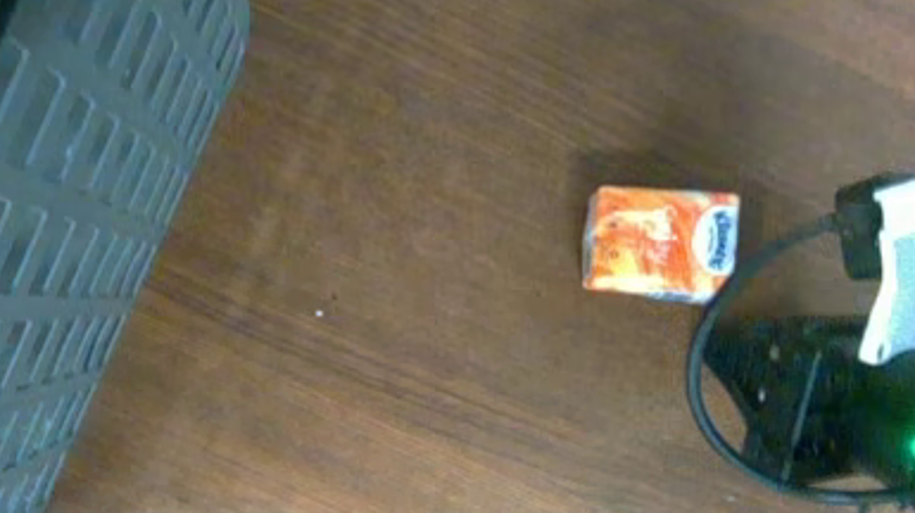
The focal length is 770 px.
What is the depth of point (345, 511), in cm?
42.2
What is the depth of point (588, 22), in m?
0.418
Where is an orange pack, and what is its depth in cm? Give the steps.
Pixel: (659, 241)
Opposite edges: (585, 238), (734, 250)
Span in the image = sqrt((734 - 585)**2 + (250 - 238)**2) = 149 px
Real span ~ 7.6 cm
Distance = focal length * real span / span in the image = 770 * 7.6 / 149 = 39.3 cm
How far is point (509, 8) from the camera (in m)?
0.417
